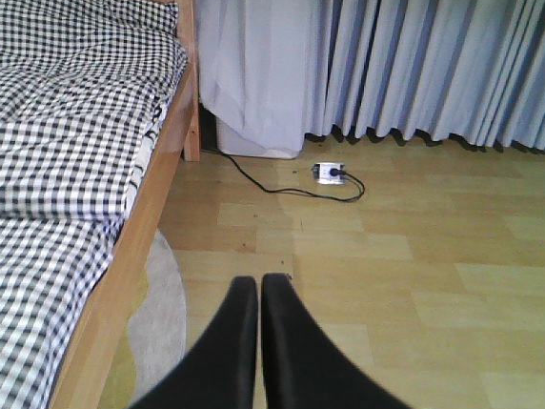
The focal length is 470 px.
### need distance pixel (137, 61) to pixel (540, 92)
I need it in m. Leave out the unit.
1.60

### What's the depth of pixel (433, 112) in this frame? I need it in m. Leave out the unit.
2.06

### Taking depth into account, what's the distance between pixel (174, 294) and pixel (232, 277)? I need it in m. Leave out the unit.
0.18

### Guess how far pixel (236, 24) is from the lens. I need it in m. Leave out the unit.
1.67

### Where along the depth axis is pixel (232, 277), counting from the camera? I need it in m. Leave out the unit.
1.41

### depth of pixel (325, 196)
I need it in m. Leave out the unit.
1.77

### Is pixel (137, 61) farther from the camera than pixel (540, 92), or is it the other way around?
pixel (540, 92)

